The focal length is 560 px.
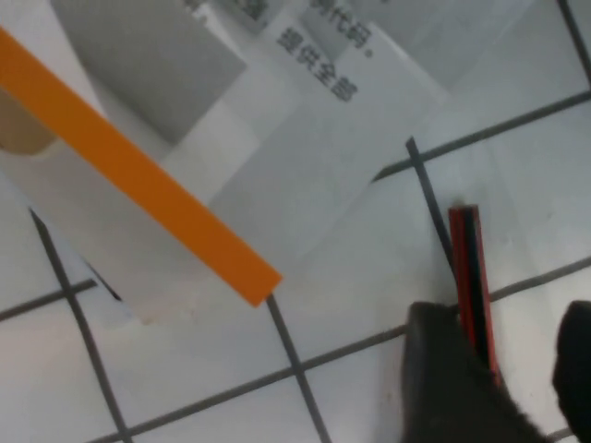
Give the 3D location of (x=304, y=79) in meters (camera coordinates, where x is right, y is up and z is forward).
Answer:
(0.003, 0.026, 0.098)

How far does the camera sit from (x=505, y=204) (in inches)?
5.63

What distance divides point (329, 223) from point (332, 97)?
22mm

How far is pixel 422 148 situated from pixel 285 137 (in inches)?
2.21

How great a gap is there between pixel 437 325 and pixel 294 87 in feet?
0.162

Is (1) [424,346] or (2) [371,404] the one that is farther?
(2) [371,404]

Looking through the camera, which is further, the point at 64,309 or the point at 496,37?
the point at 64,309

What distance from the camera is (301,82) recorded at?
0.322ft

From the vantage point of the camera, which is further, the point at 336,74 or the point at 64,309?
the point at 64,309

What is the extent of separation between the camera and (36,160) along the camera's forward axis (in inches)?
4.67

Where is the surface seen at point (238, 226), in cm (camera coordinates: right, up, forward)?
(-0.9, 0.0, 9.9)

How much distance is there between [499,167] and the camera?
0.468 ft

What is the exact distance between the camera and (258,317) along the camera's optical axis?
0.145 metres

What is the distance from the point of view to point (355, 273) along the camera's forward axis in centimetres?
14.4

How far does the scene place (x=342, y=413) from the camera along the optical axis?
0.480 feet

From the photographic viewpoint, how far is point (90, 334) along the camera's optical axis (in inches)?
5.75

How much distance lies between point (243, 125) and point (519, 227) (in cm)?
8.2

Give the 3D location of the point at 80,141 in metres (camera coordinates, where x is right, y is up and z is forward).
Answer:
(-0.036, 0.015, 0.097)

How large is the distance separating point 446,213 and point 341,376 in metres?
0.050

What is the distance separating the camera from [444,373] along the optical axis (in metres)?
0.082

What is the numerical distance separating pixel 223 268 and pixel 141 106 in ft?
0.103
